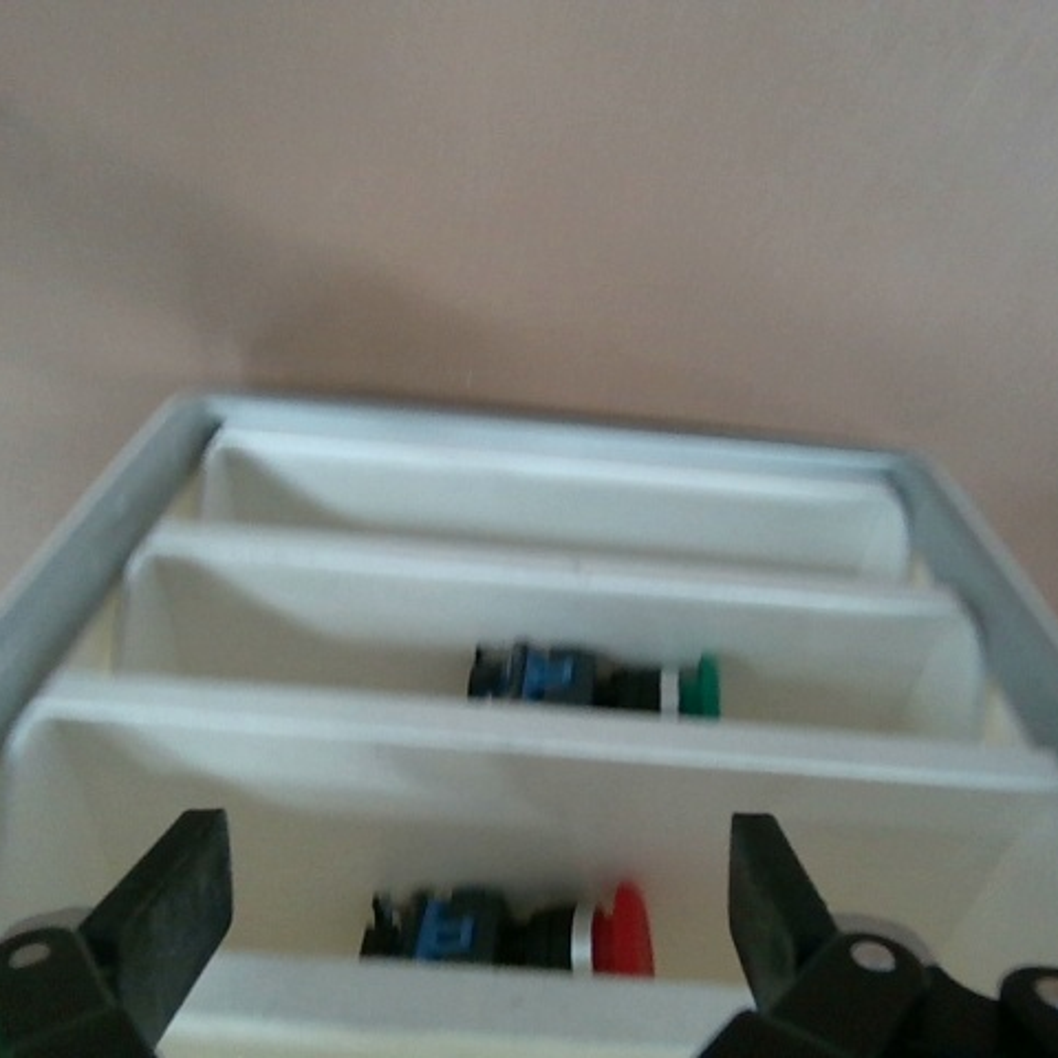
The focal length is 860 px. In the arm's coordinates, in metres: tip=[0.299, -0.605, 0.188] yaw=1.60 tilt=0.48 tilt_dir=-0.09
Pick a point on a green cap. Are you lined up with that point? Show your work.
Green cap: pixel (594, 677)
Where the gripper would land: (480, 861)
Offset right in the image ≈ 0.023 m
Offset up in the image ≈ -0.040 m (as if seen from straight overhead; perspective puts the point's pixel above the landing spot)
Image right, in the arm's axes = (cos(yaw), sin(yaw)) = (cos(1.60), sin(1.60)) = (-0.029, 1.000)
Image up, in the arm's axes = (-sin(yaw), cos(yaw)) = (-1.000, -0.029)
Move = offset right × image right + offset up × image up = 0.023 × (-0.029, 1.000) + (-0.040) × (-1.000, -0.029) = (0.039, 0.024) m
Goal = tip + move = (0.299, -0.605) + (0.039, 0.024) = (0.338, -0.581) m
Length of the move = √(0.039² + 0.024²) = 0.046 m
Lined up (within 0.02 m)? 0.046 ≥ 0.02, so no
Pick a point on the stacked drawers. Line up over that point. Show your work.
Stacked drawers: pixel (547, 763)
Where the gripper would land: (480, 861)
Offset right in the image ≈ 0.012 m
Offset up in the image ≈ -0.012 m (as if seen from straight overhead; perspective puts the point's pixel above the landing spot)
Image right, in the arm's axes = (cos(yaw), sin(yaw)) = (cos(1.60), sin(1.60)) = (-0.029, 1.000)
Image up, in the arm's axes = (-sin(yaw), cos(yaw)) = (-1.000, -0.029)
Move = offset right × image right + offset up × image up = 0.012 × (-0.029, 1.000) + (-0.012) × (-1.000, -0.029) = (0.012, 0.012) m
Goal = tip + move = (0.299, -0.605) + (0.012, 0.012) = (0.311, -0.593) m
Length of the move = √(0.012² + 0.012²) = 0.017 m
Already lined up (within 0.02 m)? 0.017 < 0.02, so yes
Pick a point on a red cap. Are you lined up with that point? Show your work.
Red cap: pixel (627, 933)
Where the gripper would land: (480, 861)
Offset right in the image ≈ 0.032 m
Offset up in the image ≈ -0.069 m
Image right, in the arm's axes = (cos(yaw), sin(yaw)) = (cos(1.60), sin(1.60)) = (-0.029, 1.000)
Image up, in the arm's axes = (-sin(yaw), cos(yaw)) = (-1.000, -0.029)
Move = offset right × image right + offset up × image up = 0.032 × (-0.029, 1.000) + (-0.069) × (-1.000, -0.029) = (0.068, 0.034) m
Goal = tip + move = (0.299, -0.605) + (0.068, 0.034) = (0.367, -0.571) m
Length of the move = √(0.068² + 0.034²) = 0.076 m
Lined up (within 0.02 m)? 0.076 ≥ 0.02, so no
